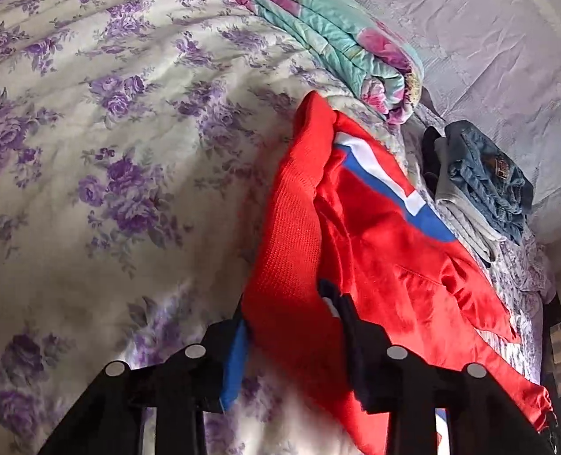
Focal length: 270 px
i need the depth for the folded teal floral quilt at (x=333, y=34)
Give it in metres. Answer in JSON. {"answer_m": 0.351}
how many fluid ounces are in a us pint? there are 16 us fluid ounces in a us pint.
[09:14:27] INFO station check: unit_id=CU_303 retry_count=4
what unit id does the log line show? the unit id is CU_303.
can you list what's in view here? there's a garment with a striped panel, a flowered sheet, a rolled-up quilt, a small pile of folded clothes and the black gripper fingers.
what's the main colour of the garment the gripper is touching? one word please red
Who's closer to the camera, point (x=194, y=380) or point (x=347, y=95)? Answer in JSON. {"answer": "point (x=194, y=380)"}
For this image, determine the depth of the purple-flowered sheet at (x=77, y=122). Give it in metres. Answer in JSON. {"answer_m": 0.108}
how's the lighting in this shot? it's fairly soft and a bit dim, with the lower left looking darker than the rest.
